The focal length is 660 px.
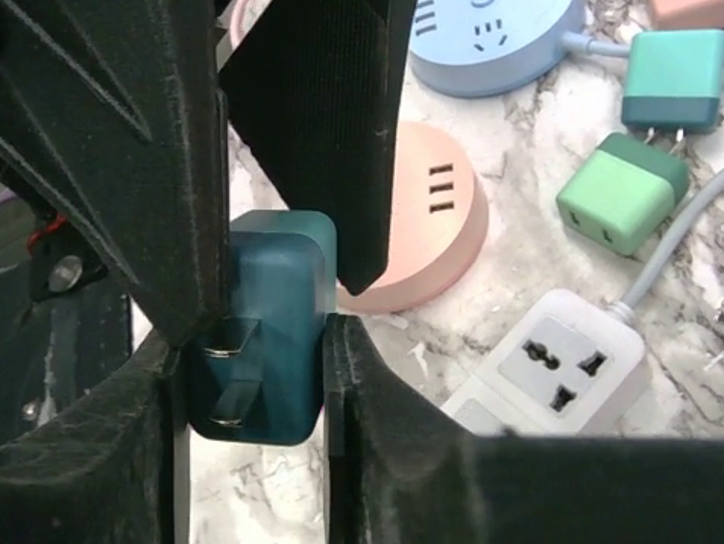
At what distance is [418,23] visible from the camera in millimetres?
413

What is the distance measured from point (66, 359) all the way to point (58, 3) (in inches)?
14.46

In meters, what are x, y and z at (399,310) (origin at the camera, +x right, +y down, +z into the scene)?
(0.019, 0.020, 0.357)

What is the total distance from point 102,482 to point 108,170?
0.074m

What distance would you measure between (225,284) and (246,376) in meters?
0.019

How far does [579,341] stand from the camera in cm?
28.4

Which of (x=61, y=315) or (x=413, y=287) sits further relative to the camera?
(x=61, y=315)

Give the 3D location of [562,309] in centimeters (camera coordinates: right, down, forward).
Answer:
(8.5, 1.6, 29.3)

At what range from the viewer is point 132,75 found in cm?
10.6

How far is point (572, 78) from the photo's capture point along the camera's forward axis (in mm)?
387

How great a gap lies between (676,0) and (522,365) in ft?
0.706

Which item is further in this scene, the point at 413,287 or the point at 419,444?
the point at 413,287

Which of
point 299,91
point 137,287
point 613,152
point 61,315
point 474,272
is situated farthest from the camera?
point 61,315

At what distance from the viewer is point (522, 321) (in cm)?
29.7

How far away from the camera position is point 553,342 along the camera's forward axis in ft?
0.945

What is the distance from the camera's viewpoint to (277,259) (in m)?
0.119

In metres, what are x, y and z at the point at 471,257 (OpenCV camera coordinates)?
(0.056, -0.008, 0.350)

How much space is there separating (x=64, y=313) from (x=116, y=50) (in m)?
0.391

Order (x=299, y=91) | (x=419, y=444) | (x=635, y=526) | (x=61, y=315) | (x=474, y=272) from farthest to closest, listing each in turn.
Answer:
(x=61, y=315) → (x=474, y=272) → (x=299, y=91) → (x=419, y=444) → (x=635, y=526)

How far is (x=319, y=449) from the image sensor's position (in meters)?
0.337

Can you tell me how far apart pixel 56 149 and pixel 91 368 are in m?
0.337

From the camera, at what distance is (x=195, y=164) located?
10.5cm

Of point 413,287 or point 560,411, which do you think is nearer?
point 560,411
